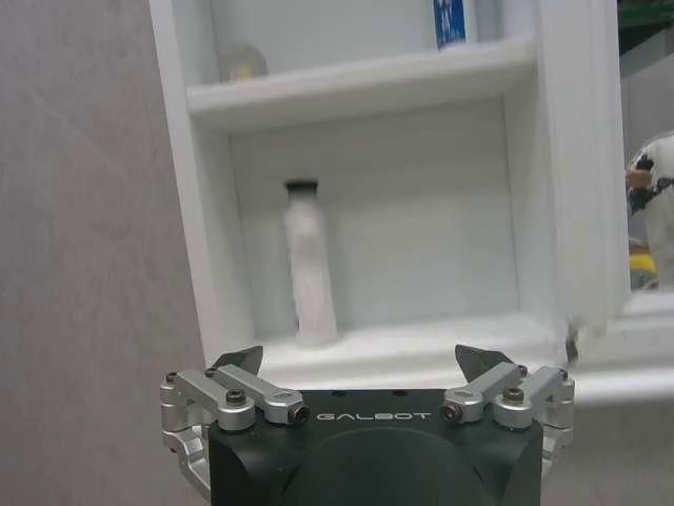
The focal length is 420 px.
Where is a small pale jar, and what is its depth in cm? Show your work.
Pixel: (240, 63)
Edge pixels: (219, 67), (263, 57)
Span in the image = sqrt((263 - 219)^2 + (67 - 57)^2) = 45 px
True span: about 3.9 cm
Distance = focal length * true span / span in the image = 420 * 3.9 / 45 = 36.4 cm
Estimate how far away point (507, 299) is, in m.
0.407
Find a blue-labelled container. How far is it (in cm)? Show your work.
Pixel: (452, 21)
Edge pixels: (435, 24), (474, 20)
Span in the image = sqrt((474 - 435)^2 + (24 - 20)^2) = 39 px
True span: about 3.2 cm
Distance = focal length * true span / span in the image = 420 * 3.2 / 39 = 34.5 cm
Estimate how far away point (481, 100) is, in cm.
38.8
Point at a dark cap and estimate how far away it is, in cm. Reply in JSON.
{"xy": [302, 187], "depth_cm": 36.0}
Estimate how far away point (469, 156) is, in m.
0.396
